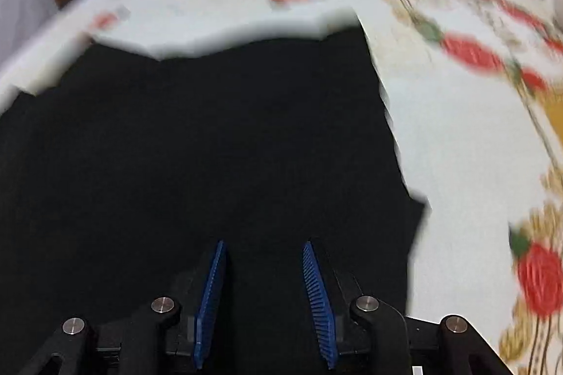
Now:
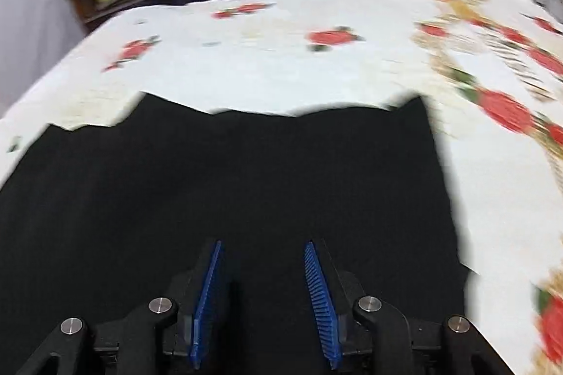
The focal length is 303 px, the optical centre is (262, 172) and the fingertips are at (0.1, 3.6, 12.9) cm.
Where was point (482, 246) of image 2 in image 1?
[444, 183]
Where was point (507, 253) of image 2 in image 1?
[476, 193]
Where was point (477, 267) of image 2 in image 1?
[437, 204]
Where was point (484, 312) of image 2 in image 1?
[446, 253]
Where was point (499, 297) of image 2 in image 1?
[465, 238]
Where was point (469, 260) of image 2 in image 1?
[427, 196]
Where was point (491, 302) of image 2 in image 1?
[455, 243]
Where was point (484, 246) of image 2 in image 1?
[446, 183]
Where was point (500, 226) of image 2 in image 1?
[466, 165]
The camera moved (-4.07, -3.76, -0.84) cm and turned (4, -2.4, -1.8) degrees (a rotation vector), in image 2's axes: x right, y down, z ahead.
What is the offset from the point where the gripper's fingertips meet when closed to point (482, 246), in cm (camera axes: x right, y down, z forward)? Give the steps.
In image 1: (444, 183)
Lens distortion: too large to triangulate
Estimated depth ≈ 22.0 cm
Right of the camera ≈ 20.5 cm
Down from the camera ≈ 6.8 cm
Offset = (right, down, depth) - fingertips = (20.5, 6.8, 22.0) - (0.1, 3.6, 12.9) = (20.4, 3.2, 9.1) cm
If I closed now, would that point be between the fingertips? no
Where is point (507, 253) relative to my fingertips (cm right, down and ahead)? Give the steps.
In image 1: (476, 193)
Lens distortion: too large to triangulate
Estimated depth ≈ 20.6 cm
Right of the camera ≈ 23.1 cm
Down from the camera ≈ 7.7 cm
Offset = (right, down, depth) - fingertips = (23.1, 7.7, 20.6) - (0.1, 3.6, 12.9) = (23.0, 4.1, 7.7) cm
If I closed now, would that point be between the fingertips? no
